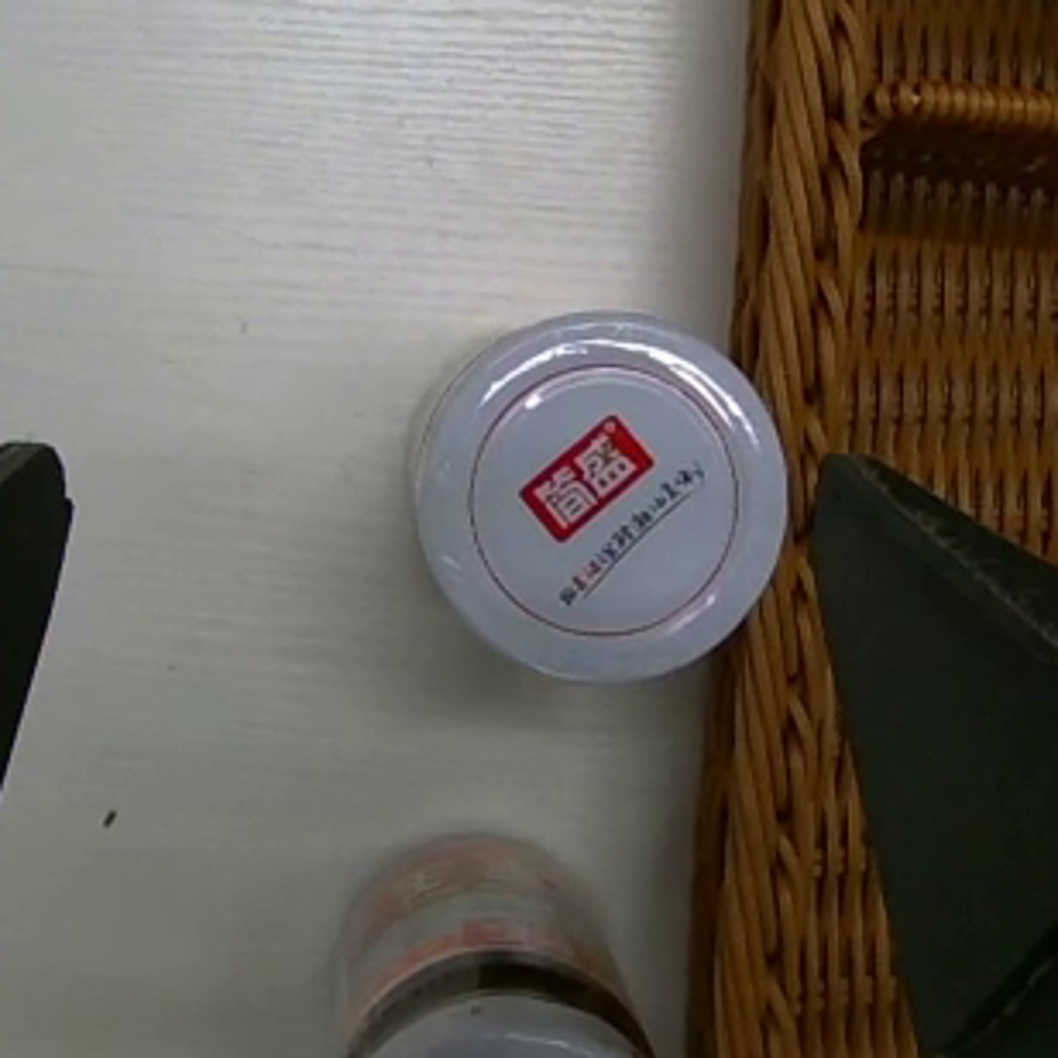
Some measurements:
To pick up the white-lidded jar at 599,472, how wide is it across, in meters? Answer in JSON.
Answer: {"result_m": 0.061}
How much distance separates the camera from the white-lidded jar at 599,472, in meters? Answer in JSON.
Answer: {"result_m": 0.220}
